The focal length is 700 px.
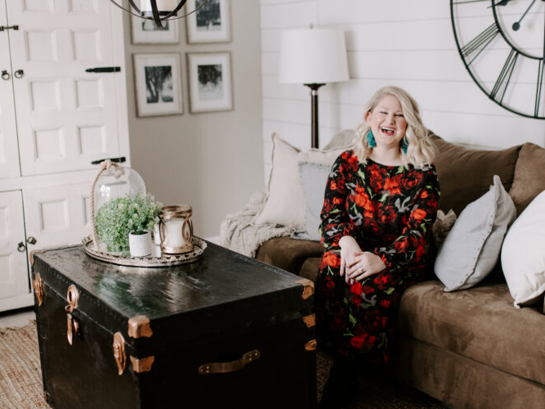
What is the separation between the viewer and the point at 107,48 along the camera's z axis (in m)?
3.75

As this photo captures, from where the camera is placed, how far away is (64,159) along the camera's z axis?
3.74 m

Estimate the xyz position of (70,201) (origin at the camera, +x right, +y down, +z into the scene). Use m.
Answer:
(-1.07, -0.02, 3.79)

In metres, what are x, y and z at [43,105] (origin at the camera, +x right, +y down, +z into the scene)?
(-1.17, -0.51, 3.64)

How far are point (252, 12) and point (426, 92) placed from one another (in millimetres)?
1639

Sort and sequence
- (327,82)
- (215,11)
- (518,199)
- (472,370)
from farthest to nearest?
(215,11), (327,82), (518,199), (472,370)

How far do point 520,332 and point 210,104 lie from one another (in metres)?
2.96

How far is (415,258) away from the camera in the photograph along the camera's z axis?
2558 mm

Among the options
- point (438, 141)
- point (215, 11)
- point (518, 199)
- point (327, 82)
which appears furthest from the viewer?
point (215, 11)

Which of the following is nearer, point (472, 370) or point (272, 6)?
point (472, 370)

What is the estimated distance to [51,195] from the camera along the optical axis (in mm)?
3728

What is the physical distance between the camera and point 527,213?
97.3 inches

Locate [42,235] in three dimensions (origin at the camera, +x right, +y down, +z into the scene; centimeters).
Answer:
(-121, 16, 374)

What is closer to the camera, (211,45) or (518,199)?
(518,199)

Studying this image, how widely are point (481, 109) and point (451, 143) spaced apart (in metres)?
0.24

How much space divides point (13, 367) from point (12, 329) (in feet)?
1.62

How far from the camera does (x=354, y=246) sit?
8.37 feet

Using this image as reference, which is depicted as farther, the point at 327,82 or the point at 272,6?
the point at 272,6

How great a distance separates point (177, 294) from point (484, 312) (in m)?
0.98

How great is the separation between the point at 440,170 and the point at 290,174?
28.7 inches

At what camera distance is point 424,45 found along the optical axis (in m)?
3.54

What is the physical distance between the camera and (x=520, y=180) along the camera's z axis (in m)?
2.77

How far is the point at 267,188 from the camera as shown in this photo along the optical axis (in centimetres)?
355
